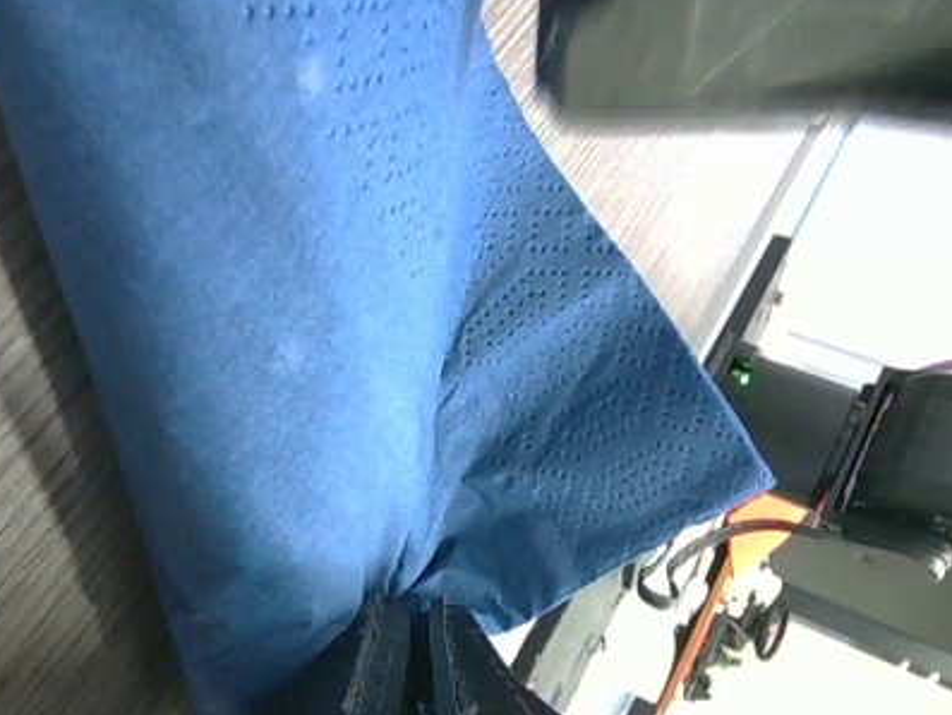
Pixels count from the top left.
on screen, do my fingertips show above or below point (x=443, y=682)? above
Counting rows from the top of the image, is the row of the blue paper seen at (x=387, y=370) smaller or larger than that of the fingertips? smaller
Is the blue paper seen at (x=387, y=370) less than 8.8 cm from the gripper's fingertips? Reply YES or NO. YES
